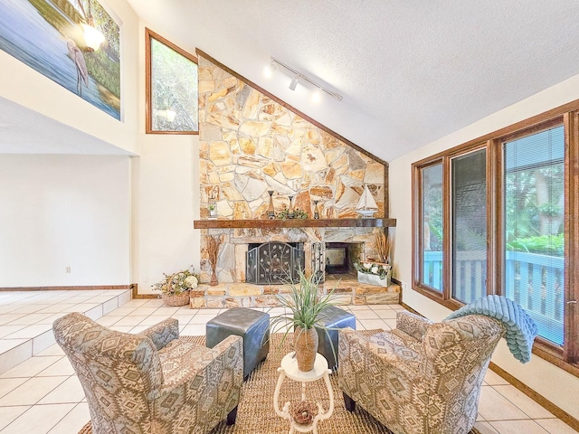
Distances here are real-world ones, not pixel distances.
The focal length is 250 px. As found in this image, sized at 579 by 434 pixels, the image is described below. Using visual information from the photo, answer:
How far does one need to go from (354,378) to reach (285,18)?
3.08m

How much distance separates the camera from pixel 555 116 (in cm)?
174

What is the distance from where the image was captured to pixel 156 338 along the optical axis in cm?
178

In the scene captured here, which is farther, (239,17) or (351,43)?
(239,17)

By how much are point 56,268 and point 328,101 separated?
4.95m

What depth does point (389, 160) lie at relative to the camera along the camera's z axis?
420cm

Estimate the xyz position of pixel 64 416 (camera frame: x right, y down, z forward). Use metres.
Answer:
(-1.57, 1.39, 1.75)

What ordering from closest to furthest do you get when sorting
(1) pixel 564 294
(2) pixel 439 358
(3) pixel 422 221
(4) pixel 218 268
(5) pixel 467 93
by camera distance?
(2) pixel 439 358 → (1) pixel 564 294 → (5) pixel 467 93 → (3) pixel 422 221 → (4) pixel 218 268

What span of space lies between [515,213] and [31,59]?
4566mm

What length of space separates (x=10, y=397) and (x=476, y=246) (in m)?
4.24

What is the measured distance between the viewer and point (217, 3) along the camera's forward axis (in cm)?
280

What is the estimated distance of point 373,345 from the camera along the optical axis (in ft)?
4.93

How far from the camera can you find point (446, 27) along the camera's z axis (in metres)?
1.71

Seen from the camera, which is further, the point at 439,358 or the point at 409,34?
the point at 409,34

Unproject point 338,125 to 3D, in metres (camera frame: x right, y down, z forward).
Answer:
(0.76, -1.42, 3.90)

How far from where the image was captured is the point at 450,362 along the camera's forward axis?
1145mm

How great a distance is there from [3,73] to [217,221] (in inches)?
98.8

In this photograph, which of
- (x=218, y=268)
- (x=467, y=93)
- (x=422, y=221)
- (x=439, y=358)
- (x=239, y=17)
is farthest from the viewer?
(x=218, y=268)

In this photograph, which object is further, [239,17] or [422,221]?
[422,221]

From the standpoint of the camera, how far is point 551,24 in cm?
143

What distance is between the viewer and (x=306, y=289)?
1.33 metres

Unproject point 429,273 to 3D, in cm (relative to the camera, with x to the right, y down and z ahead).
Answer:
(184, 74, 331)

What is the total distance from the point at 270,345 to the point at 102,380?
180 centimetres
